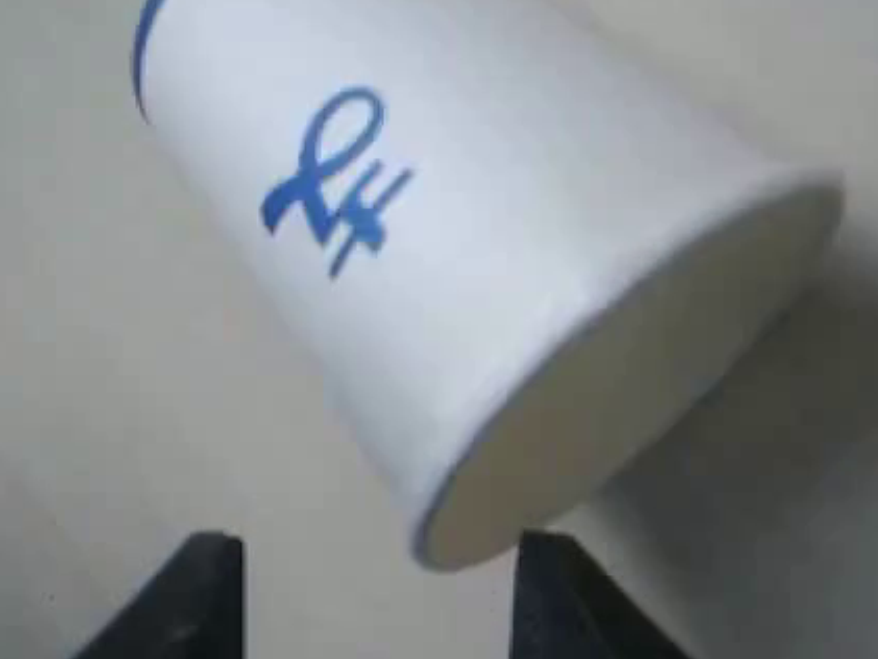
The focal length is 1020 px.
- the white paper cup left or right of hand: right
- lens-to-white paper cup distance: 99 mm
